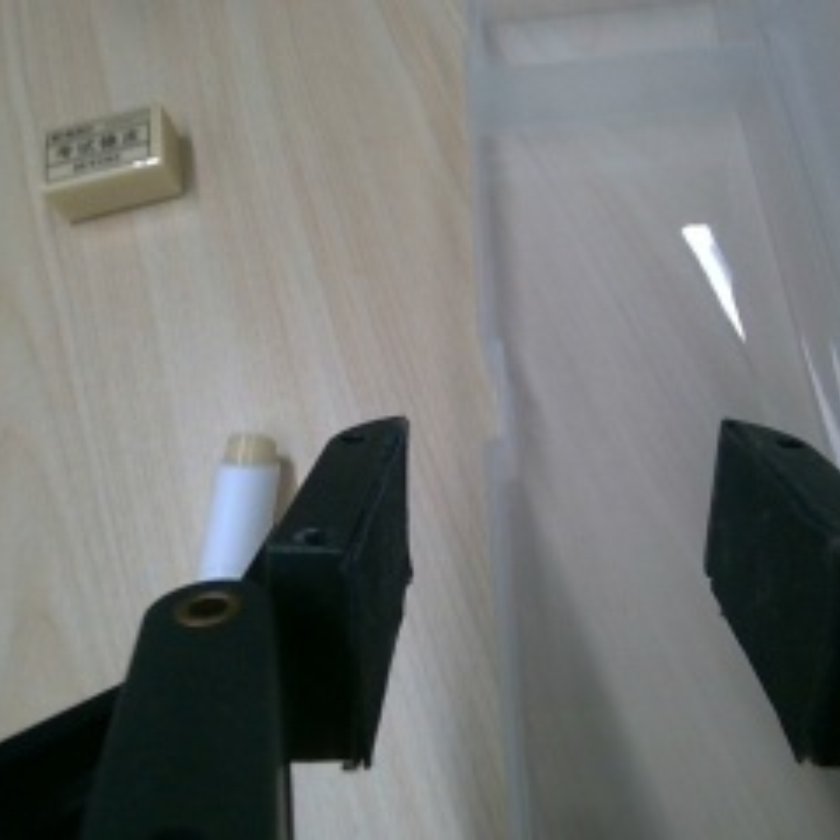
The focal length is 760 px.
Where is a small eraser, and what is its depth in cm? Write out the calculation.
Pixel: (110, 162)
Edge pixels: (102, 116), (125, 208)
Apparent size = √((125 − 102)² + (208 − 116)²) = 95 px
True size ≈ 2.5 cm
Depth = focal length × true size / apparent size = 760 × 2.5 / 95 = 20.0 cm
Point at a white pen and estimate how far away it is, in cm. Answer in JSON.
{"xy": [239, 509], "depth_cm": 15.0}
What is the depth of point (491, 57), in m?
0.21
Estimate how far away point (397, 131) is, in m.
0.20
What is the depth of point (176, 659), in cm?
6.0
